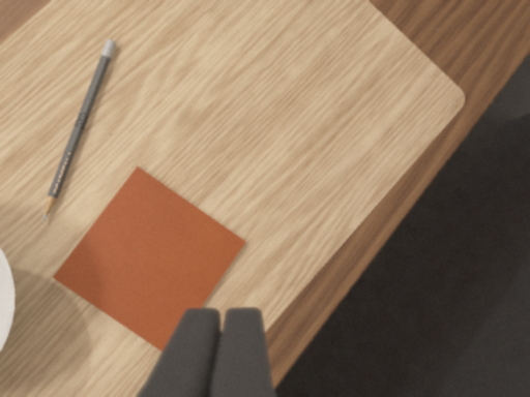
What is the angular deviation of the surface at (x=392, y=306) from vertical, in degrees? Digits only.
0
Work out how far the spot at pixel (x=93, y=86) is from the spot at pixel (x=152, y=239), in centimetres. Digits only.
13
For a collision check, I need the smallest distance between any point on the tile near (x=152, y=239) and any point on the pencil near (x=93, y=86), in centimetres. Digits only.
3
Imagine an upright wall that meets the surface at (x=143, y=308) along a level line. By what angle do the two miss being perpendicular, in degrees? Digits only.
0
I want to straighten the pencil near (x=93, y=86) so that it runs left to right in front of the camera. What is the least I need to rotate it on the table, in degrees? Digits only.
73
